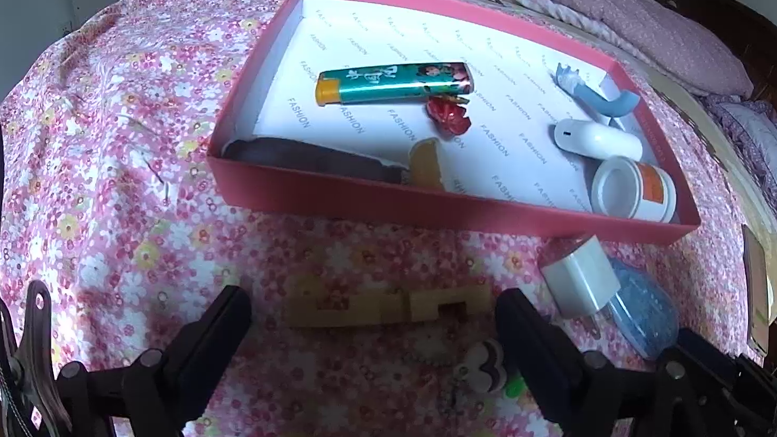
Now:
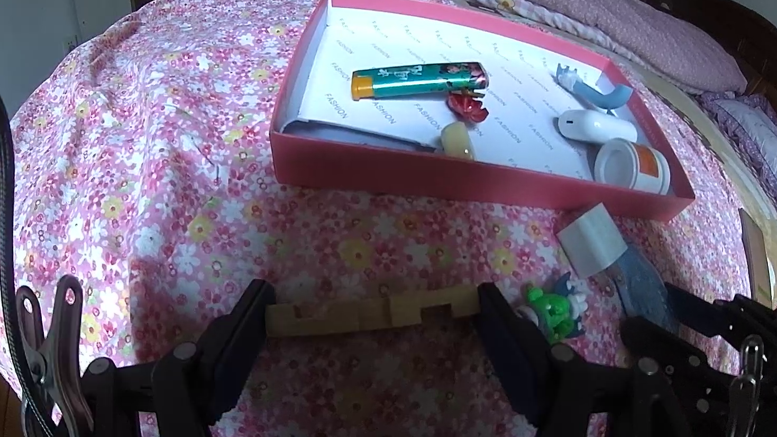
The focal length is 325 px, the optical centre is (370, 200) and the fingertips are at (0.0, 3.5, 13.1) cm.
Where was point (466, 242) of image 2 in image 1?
[432, 278]
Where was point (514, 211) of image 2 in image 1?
[493, 240]
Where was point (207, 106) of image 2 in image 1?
[164, 113]
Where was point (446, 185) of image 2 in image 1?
[411, 214]
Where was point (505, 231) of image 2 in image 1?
[480, 265]
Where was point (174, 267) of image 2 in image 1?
[120, 297]
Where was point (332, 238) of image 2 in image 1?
[279, 271]
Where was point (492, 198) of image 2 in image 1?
[468, 226]
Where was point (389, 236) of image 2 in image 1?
[342, 271]
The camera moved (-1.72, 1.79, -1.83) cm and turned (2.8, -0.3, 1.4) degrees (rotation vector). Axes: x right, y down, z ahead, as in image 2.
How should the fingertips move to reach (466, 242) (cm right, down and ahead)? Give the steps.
In image 1: (432, 278)
Lens distortion: small
Without the rotation = (432, 278) rotated by (-2.8, 0.3, -1.4) degrees = (437, 294)
Parallax in y = 294 - 242 = 52 px
Pixels from centre = 294 - 200 = 94 px
Depth = (focal length * move down - pixels from centre * move ahead) / parallax = (325 * 1.79 - 94 * (-1.83)) / 52 = (581.75 - (-172.02)) / 52 = 753.77 / 52 = 14.5 cm
Right of the camera: about 4.5 cm
Down from the camera: about 1.9 cm
From the fingertips = (right, down, depth) - fingertips = (4.5, 1.9, 14.5) - (0.0, 3.5, 13.1) = (4.5, -1.6, 1.4) cm
Between the fingers? no
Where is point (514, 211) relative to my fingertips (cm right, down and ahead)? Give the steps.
In image 1: (493, 240)
Lens distortion: small
Without the rotation = (493, 240) rotated by (-2.8, 0.3, -1.4) degrees = (497, 253)
Parallax in y = 253 - 211 = 42 px
Pixels from centre = 253 - 200 = 53 px
Depth = (focal length * move down - pixels from centre * move ahead) / parallax = (325 * 1.79 - 53 * (-1.83)) / 42 = (581.75 - (-96.99)) / 42 = 678.74 / 42 = 16.2 cm
Right of the camera: about 7.7 cm
Down from the camera: about 0.6 cm
From the fingertips = (right, down, depth) - fingertips = (7.7, 0.6, 16.2) - (0.0, 3.5, 13.1) = (7.7, -2.9, 3.1) cm
Between the fingers? no
